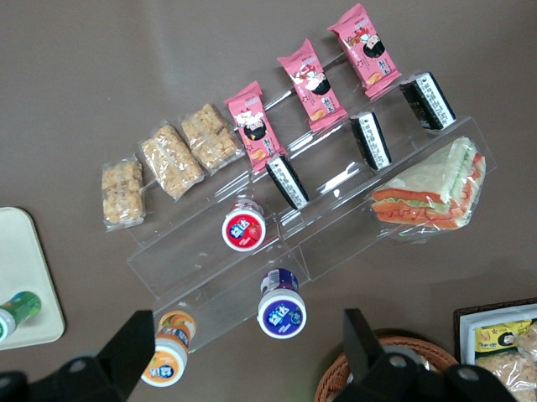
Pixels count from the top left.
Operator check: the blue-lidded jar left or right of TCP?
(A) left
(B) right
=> (B)
